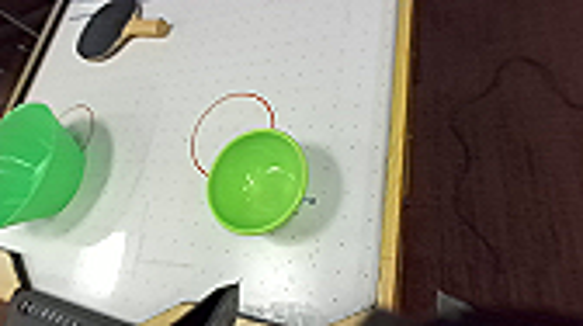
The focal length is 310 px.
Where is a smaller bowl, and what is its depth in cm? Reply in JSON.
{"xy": [258, 182], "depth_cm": 35.3}
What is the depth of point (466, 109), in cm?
104.1
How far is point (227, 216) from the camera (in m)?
0.315
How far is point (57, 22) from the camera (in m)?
0.724
